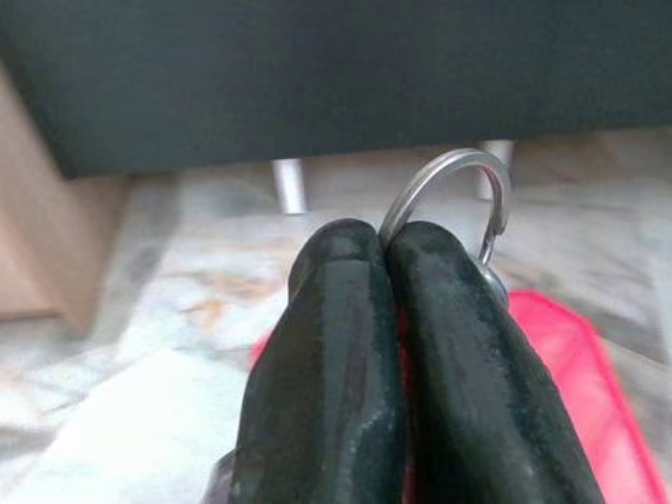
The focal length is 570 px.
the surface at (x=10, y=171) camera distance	0.81 meters
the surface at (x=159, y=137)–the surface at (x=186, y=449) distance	0.48 meters
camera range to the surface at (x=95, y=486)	0.82 meters
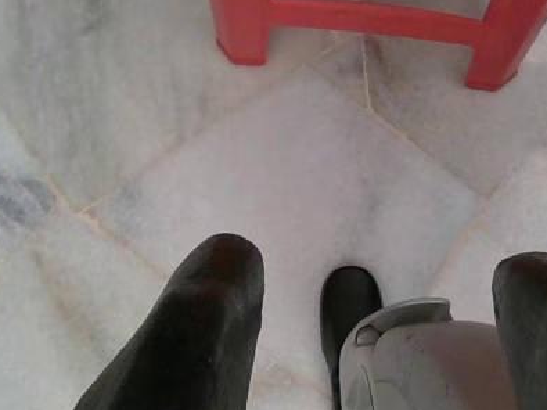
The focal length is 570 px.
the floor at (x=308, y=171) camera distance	0.65 meters
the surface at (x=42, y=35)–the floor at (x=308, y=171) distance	0.34 meters
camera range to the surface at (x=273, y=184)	0.65 meters
